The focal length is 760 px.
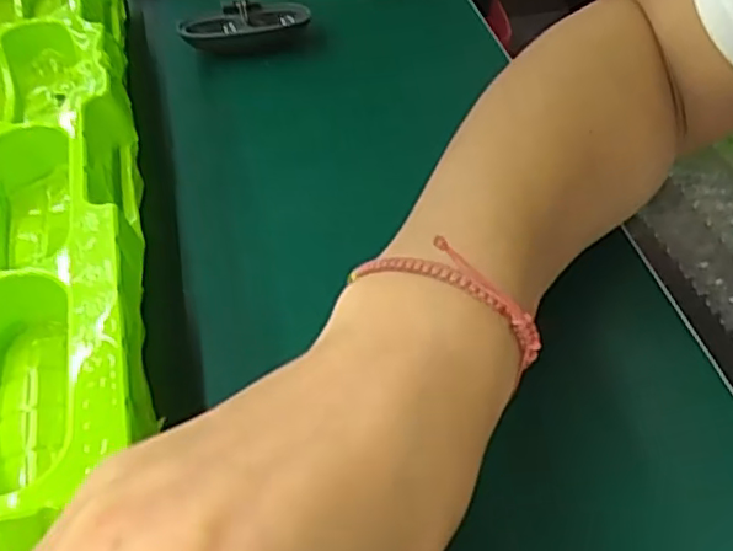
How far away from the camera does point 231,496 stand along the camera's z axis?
0.143m

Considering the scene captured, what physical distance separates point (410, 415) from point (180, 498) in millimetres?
50

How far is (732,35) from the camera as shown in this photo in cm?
25.5

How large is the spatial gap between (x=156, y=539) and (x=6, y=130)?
0.197 metres

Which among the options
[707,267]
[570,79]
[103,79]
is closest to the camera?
[570,79]

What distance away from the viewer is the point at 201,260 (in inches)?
12.22

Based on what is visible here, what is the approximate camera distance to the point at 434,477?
0.163 meters

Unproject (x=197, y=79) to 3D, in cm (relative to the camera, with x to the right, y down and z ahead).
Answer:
(-8.5, -9.9, 38.5)

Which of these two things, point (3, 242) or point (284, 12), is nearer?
point (3, 242)

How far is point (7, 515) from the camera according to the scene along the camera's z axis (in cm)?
18.4

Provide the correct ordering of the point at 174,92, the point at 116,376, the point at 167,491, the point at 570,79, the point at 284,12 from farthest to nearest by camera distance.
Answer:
the point at 284,12
the point at 174,92
the point at 570,79
the point at 116,376
the point at 167,491

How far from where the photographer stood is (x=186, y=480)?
0.148 metres

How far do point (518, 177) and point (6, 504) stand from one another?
0.164 m

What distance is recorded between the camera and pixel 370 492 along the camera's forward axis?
0.150 meters

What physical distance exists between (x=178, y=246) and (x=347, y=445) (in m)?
0.180

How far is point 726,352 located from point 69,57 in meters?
0.840

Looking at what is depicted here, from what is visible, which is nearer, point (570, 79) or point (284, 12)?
point (570, 79)

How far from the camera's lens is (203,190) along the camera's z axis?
32.9 cm

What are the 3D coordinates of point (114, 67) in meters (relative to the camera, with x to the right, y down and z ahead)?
(-0.106, -0.088, 0.321)

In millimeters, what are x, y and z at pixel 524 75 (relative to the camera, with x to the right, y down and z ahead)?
(58, -73, 277)

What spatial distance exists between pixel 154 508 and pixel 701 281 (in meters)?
0.973

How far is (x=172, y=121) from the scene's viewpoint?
1.176 ft

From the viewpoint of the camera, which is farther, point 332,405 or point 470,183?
point 470,183
